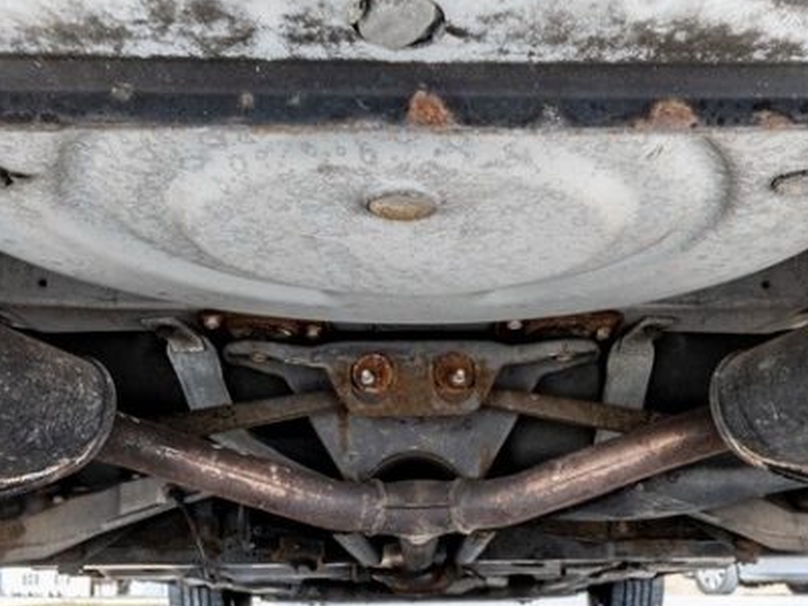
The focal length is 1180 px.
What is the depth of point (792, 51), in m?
0.46
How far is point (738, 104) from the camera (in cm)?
46.9
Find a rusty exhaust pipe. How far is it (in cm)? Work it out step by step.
Position in the image: (415, 493)
Opposite edges: (99, 457), (724, 451)
Size in pixels = √((724 − 99)² + (457 − 451)²) = 625 px
Physical size ≈ 44.4 cm
Distance from the camera = focal length × physical size / size in pixels = 1180 × 44.4 / 625 = 83.8 cm
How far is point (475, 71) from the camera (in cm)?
46.3
